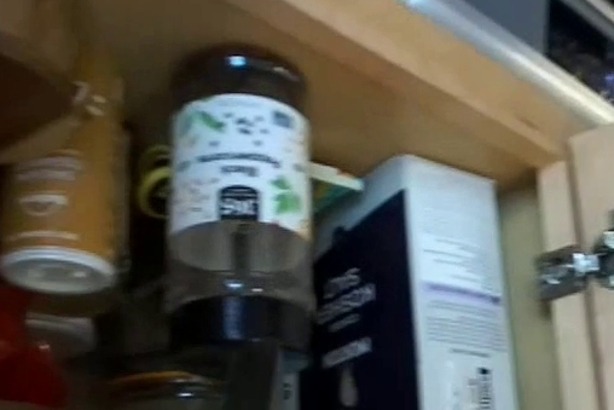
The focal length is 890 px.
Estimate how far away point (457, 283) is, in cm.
51.7
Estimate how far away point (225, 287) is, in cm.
37.9
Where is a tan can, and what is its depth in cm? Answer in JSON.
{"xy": [58, 223], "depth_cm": 38.0}
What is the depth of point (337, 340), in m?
0.549
